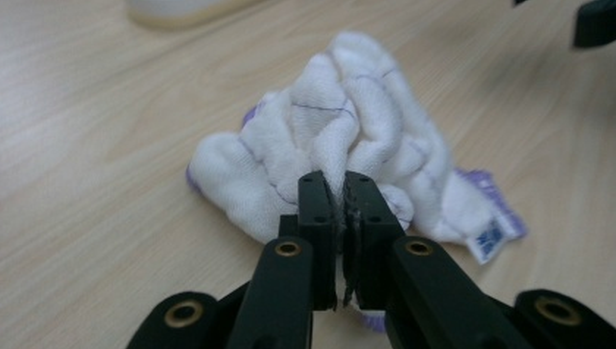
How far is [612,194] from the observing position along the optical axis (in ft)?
0.60

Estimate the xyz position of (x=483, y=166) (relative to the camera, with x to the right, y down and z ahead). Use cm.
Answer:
(10.4, -0.5, 18.7)

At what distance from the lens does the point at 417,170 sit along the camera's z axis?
128mm

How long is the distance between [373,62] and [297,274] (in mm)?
107

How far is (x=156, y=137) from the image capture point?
17.6 cm

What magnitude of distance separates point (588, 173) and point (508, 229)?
8.6 cm

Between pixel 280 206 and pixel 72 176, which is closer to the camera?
pixel 280 206

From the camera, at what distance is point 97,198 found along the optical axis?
0.493 feet

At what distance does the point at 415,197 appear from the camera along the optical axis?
12.9 centimetres

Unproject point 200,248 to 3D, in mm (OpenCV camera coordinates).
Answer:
(-48, 33, 141)

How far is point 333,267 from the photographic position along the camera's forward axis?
0.08 metres

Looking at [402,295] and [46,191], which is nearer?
[402,295]

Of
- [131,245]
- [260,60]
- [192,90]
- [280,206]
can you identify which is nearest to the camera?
[280,206]

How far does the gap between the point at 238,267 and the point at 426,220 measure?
84mm

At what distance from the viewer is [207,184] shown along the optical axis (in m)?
0.13

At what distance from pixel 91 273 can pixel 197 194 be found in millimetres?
54

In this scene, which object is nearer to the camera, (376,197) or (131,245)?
(376,197)

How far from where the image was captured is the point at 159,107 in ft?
0.62

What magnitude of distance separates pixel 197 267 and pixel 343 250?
7.8 centimetres

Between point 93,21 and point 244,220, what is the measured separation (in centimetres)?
22.2

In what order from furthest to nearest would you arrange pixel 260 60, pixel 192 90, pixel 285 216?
pixel 260 60 → pixel 192 90 → pixel 285 216

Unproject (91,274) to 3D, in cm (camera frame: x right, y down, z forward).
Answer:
(-8.9, 4.1, 13.0)

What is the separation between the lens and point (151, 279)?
0.430ft
